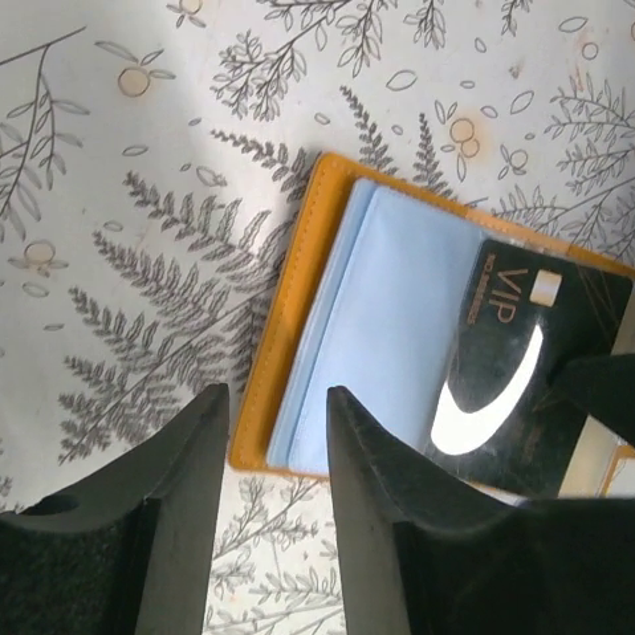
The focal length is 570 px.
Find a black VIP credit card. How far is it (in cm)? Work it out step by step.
Position in the image: (542, 304)
Opposite edges: (493, 485), (558, 258)
Size in the image = sqrt((558 - 493)^2 + (485 - 258)^2) = 236 px
Real size: about 8.5 cm
Depth = focal length * real size / size in the image = 570 * 8.5 / 236 = 20.5 cm
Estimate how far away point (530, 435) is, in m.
0.208
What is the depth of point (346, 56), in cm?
17.6
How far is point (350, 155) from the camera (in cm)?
18.2
